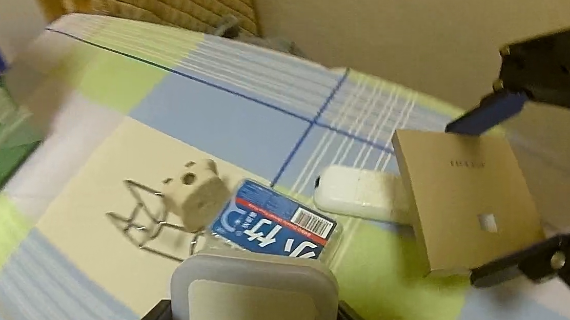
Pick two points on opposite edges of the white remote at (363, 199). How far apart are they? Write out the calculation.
Actual size ≈ 3.7 cm
Edge pixels: (361, 217), (368, 170)
Size in pixels = √((368 - 361)² + (217 - 170)²) = 48 px
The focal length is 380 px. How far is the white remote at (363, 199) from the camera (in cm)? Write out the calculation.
Depth = focal length × actual size / size in pixels = 380 × 3.7 / 48 = 29.3 cm
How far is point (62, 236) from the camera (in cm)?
30.3
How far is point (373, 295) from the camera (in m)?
0.256
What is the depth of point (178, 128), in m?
0.351
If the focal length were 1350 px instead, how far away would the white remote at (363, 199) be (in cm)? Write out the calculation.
Depth = focal length × actual size / size in pixels = 1350 × 3.7 / 48 = 104.1 cm
